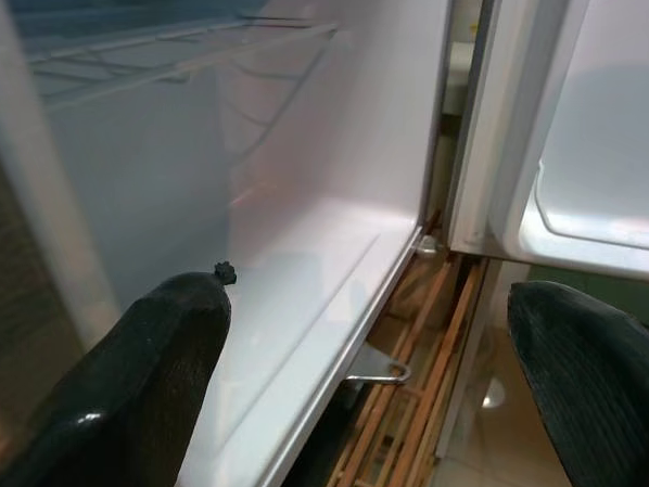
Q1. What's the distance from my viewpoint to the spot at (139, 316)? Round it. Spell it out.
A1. Three inches

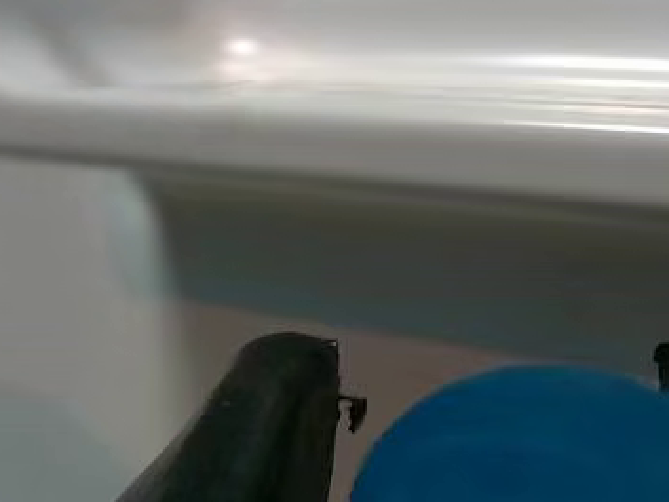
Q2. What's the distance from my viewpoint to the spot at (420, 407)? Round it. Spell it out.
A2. Three inches

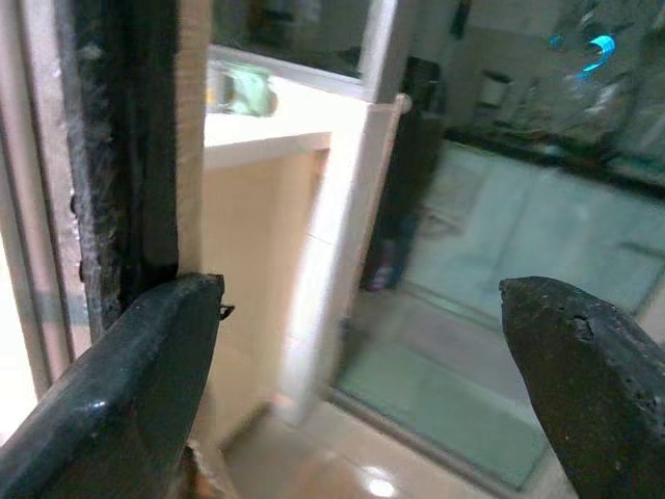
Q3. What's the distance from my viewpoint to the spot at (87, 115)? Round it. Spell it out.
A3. Three inches

